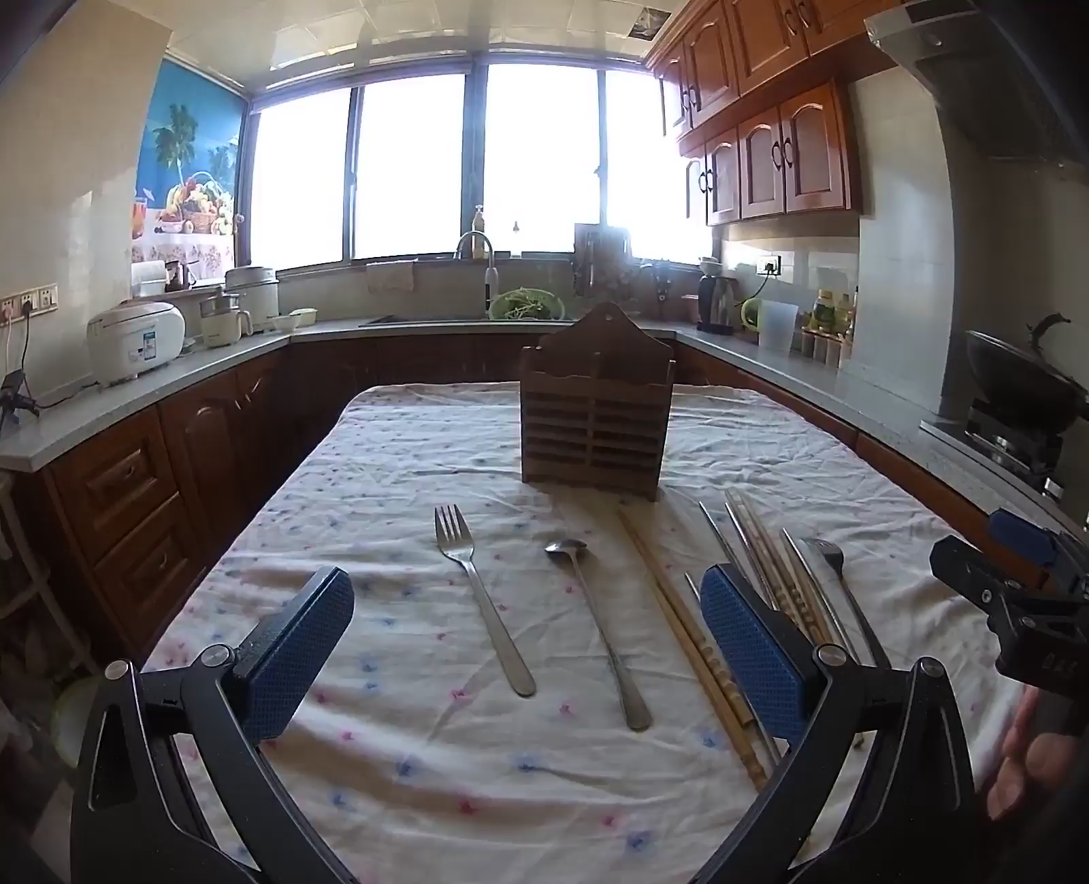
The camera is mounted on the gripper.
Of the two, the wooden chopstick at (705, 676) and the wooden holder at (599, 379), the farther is the wooden holder.
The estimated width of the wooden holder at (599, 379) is fourteen centimetres.
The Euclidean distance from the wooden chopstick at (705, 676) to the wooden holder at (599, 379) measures twenty-seven centimetres.
